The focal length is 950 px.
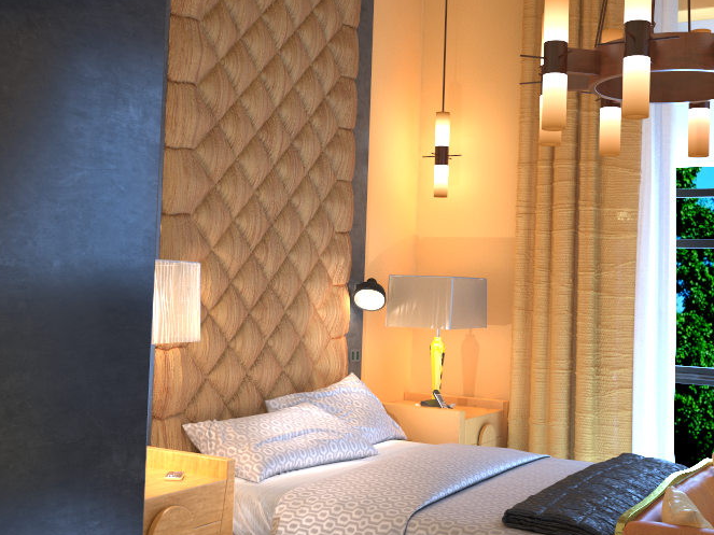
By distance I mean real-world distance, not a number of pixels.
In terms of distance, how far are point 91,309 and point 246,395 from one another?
2402mm

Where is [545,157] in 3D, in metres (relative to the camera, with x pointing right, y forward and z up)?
(1.11, 5.55, 0.65)

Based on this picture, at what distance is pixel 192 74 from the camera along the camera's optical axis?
14.0 ft

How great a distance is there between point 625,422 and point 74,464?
3.78 m

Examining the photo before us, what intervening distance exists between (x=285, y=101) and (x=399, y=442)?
6.21 feet

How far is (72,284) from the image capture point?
224cm

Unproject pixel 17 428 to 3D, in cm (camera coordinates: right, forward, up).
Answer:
(-74, 212, -35)

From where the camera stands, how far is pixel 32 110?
213 centimetres

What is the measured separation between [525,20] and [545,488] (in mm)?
3059

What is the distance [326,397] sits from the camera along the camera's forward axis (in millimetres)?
4983

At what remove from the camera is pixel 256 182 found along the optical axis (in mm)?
4683

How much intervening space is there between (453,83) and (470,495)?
3154mm

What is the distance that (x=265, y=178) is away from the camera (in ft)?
15.7

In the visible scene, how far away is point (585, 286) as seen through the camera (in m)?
5.40

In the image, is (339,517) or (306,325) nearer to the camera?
(339,517)

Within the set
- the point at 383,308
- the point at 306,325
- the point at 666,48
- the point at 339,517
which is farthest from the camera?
the point at 383,308

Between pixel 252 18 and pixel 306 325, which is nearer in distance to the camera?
pixel 252 18

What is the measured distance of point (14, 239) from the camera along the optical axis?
2103 millimetres

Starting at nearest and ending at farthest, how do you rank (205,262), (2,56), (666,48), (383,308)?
(2,56)
(666,48)
(205,262)
(383,308)

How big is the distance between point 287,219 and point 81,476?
2.73 m

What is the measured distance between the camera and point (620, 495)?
3.64 m

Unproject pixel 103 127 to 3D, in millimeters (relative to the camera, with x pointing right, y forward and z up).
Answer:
(-605, 2309, 336)

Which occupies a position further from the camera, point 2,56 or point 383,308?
point 383,308
